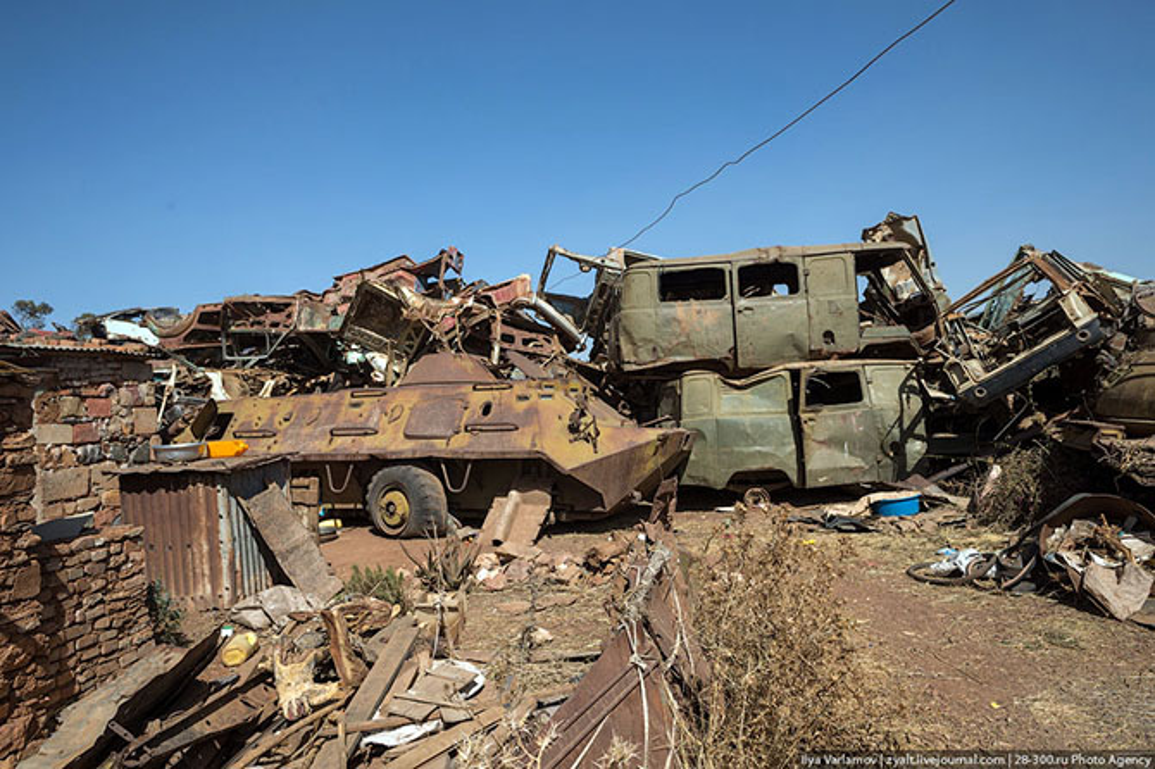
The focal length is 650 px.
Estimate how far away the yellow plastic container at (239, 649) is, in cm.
507.0
